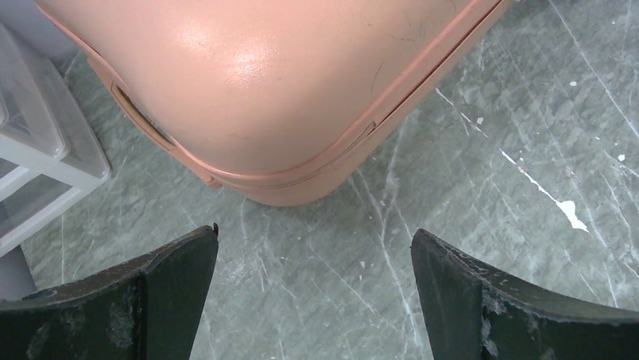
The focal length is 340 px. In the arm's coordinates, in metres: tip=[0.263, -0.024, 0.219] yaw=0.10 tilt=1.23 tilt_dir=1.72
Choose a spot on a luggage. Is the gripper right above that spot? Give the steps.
Luggage: at (267, 87)
Going straight down, the gripper lands at: (351, 279)
Offset right in the image: about -0.030 m
Offset up in the image: about 0.086 m
Image right, in the arm's axes = (cos(yaw), sin(yaw)) = (cos(0.10), sin(0.10)) = (0.995, 0.100)
Image up, in the arm's axes = (-sin(yaw), cos(yaw)) = (-0.100, 0.995)
Move = offset right * image right + offset up * image up = -0.030 * (0.995, 0.100) + 0.086 * (-0.100, 0.995) = (-0.038, 0.083) m
Target = tip + move = (0.263, -0.024) + (-0.038, 0.083) = (0.225, 0.059) m
Distance to move = sqrt((-0.038)^2 + 0.083^2) = 0.091 m
Lined up (within 0.02 m)? 0.091 >= 0.02, so no
